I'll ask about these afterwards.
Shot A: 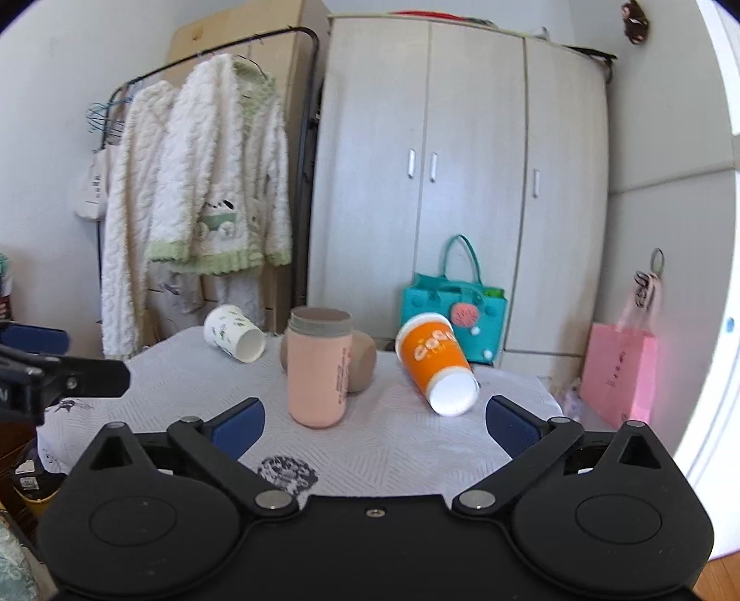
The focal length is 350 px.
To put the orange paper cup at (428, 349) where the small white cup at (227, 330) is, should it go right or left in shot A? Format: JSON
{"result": "left"}

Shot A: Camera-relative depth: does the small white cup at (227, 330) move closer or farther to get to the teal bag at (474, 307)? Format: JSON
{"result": "farther"}

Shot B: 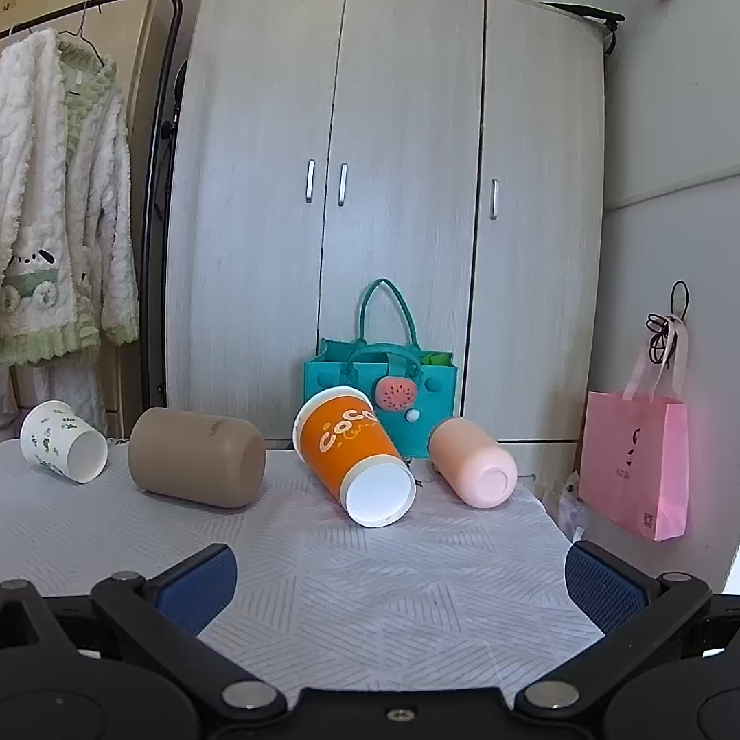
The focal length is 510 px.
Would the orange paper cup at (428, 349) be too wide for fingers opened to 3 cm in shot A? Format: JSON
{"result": true}

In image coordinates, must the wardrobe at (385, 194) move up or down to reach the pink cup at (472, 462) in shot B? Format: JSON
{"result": "down"}

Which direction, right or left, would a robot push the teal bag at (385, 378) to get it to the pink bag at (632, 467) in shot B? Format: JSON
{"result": "right"}

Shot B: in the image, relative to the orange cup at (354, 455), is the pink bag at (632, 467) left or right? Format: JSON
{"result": "right"}

